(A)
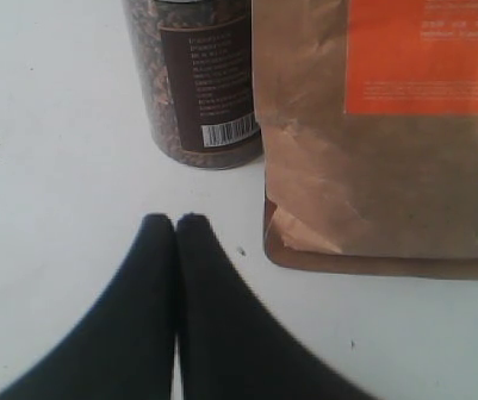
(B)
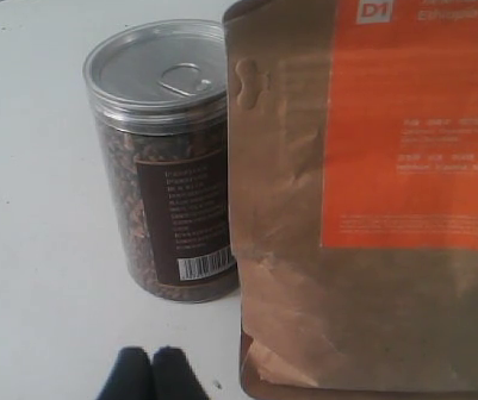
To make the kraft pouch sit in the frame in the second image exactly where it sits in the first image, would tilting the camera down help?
yes
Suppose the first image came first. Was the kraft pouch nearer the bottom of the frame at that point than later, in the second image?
no
